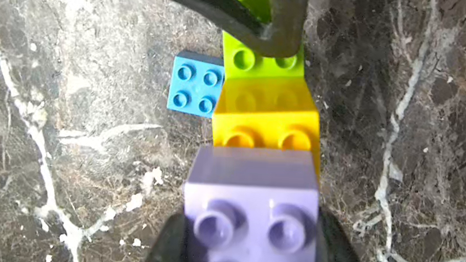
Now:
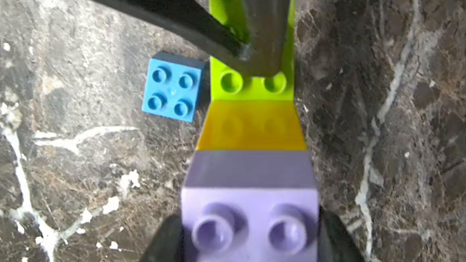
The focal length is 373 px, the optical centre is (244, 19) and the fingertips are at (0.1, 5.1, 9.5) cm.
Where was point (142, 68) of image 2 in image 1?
[166, 66]
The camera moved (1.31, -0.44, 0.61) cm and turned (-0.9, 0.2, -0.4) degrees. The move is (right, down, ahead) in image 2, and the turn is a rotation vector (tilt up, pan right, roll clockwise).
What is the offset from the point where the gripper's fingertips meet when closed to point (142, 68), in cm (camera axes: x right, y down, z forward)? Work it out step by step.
Same point in image 1: (166, 66)
Lens distortion: small
Without the rotation = (166, 66) rotated by (0.9, -0.2, 0.4) degrees = (164, 60)
Parallax in x = 164 - 142 = 22 px
Pixels from centre = 164 - 244 = -80 px
Depth = (focal length * move right - pixels from centre * move ahead) / parallax = (373 * 1.31 - (-80) * 0.61) / 22 = (488.63 - (-48.8)) / 22 = 537.43 / 22 = 24.4 cm
Right of the camera: about -6.7 cm
Down from the camera: about 3.0 cm
From the fingertips = (right, down, depth) - fingertips = (-6.7, 3.0, 24.4) - (0.1, 5.1, 9.5) = (-6.8, -2.1, 14.9) cm
Would closing now pinch that exact spot? no
